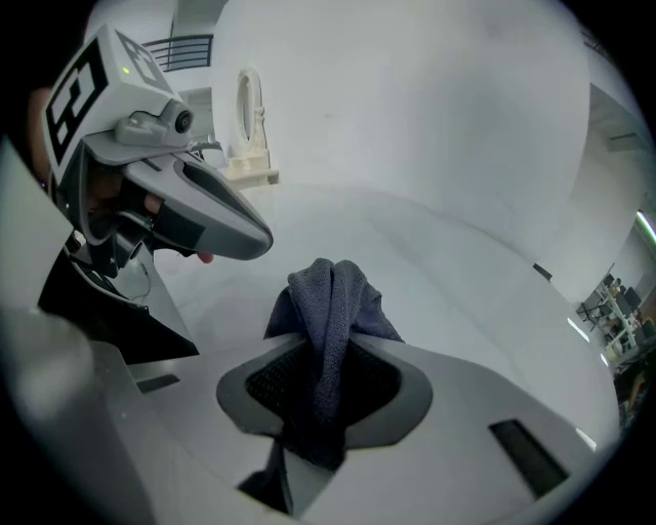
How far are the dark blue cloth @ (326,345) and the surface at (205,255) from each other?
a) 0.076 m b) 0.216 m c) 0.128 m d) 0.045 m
c
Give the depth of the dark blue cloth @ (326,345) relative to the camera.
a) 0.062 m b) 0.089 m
b
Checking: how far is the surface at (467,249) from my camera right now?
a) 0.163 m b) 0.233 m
b
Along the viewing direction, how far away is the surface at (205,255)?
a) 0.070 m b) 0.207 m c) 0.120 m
c
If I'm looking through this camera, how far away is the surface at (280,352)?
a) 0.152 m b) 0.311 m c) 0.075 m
c
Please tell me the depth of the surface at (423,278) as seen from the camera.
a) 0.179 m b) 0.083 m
a
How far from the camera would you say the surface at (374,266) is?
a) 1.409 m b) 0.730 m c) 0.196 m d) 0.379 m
c
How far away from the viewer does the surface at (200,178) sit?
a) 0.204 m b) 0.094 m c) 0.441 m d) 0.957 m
b
